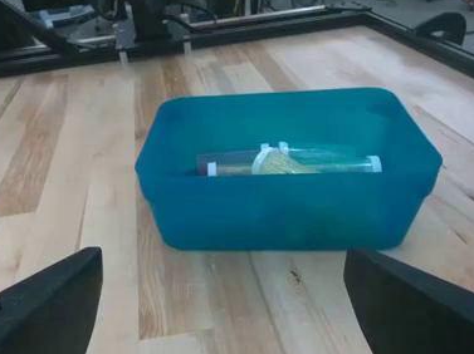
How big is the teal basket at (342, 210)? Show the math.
Physical span ≈ 17.4 cm
Edges: (139, 174), (439, 166)
Apparent span = sqrt((439 - 139)^2 + (174 - 166)^2) = 300 px
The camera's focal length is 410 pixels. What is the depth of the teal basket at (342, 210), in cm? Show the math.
Depth = focal length * physical span / apparent span = 410 * 17.4 / 300 = 23.8 cm
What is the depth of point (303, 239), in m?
0.27
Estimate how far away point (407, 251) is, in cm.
27.0
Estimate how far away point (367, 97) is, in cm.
32.4
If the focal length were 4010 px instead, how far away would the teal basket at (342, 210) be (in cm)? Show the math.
Depth = focal length * physical span / apparent span = 4010 * 17.4 / 300 = 232.6 cm
